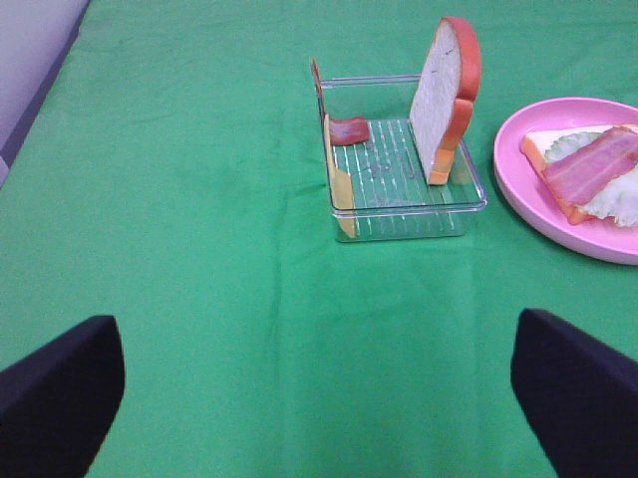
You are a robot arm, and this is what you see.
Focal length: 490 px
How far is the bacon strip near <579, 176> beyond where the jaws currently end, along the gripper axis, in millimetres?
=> 335 millimeters
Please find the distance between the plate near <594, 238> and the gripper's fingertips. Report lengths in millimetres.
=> 403 millimeters
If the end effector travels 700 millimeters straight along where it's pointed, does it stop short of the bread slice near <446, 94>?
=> no
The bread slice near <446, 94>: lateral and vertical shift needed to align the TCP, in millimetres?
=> right 119 millimeters; up 19 millimeters
